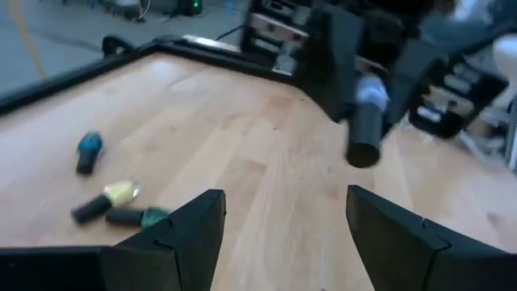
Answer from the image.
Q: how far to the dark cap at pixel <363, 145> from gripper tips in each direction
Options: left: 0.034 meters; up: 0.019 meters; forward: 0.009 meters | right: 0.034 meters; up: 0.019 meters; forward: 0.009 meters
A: right: 0.034 meters; up: 0.019 meters; forward: 0.009 meters
